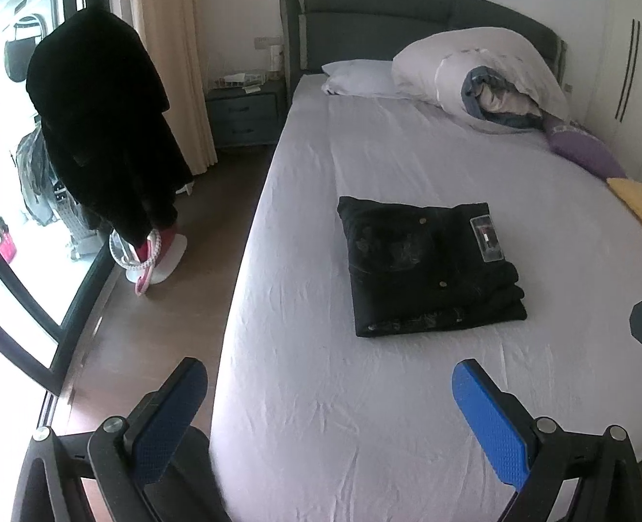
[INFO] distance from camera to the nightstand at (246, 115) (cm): 172.3
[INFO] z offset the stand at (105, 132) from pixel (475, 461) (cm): 47.1
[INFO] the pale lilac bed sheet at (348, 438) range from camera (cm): 23.7
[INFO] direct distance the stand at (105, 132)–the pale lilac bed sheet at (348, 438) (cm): 96.6
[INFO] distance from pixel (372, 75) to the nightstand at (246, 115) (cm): 83.3
